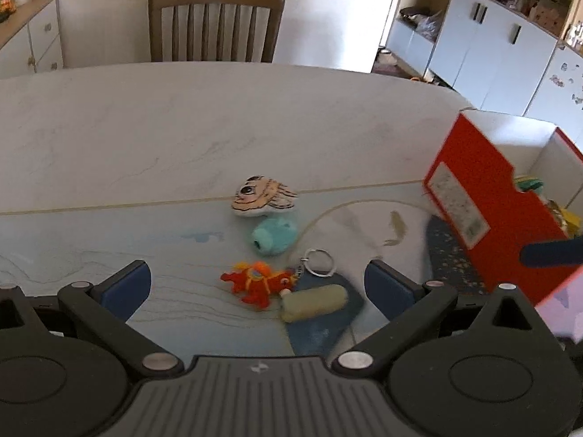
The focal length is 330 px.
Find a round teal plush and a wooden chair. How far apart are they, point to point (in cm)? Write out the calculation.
Round teal plush: pixel (274, 235), depth: about 26.9 cm
Wooden chair: pixel (216, 21), depth: about 103.7 cm
Difference across the image: about 61.8 cm
Depth difference = 103.7 - 26.9 = 76.8 cm
Distance = sqrt(difference across the image^2 + depth difference^2) = sqrt(61.8^2 + 76.8^2) = 98.6 cm
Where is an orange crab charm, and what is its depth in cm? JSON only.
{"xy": [257, 281], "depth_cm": 24.1}
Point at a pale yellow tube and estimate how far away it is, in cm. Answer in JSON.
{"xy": [314, 301], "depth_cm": 23.0}
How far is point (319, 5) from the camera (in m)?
1.131
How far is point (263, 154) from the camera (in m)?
0.372
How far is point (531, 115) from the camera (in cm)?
155.1
